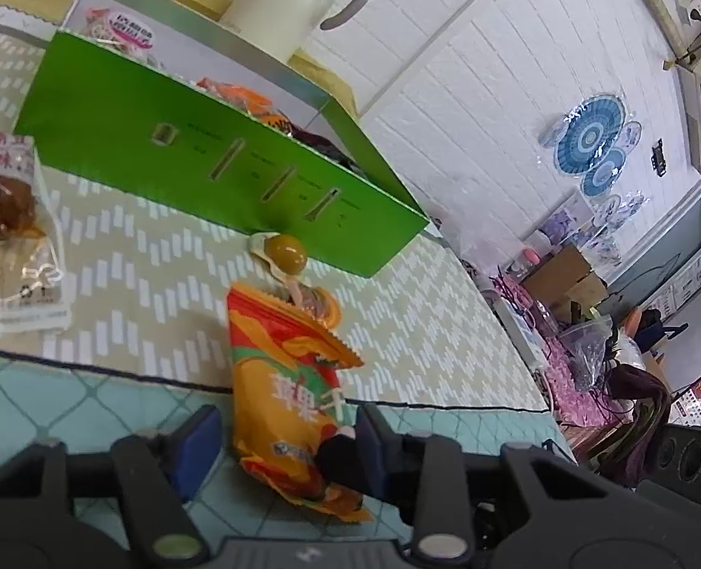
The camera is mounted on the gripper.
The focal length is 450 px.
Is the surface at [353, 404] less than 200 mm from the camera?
Nope.

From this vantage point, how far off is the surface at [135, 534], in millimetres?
About 56 mm from the camera.

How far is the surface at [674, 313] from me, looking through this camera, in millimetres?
The camera is 3155 mm from the surface at [674, 313].

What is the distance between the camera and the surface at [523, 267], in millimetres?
The camera is 1605 mm from the surface at [523, 267].

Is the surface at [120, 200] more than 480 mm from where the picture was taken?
Nope.

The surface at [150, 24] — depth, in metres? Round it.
0.32 m, roughly.

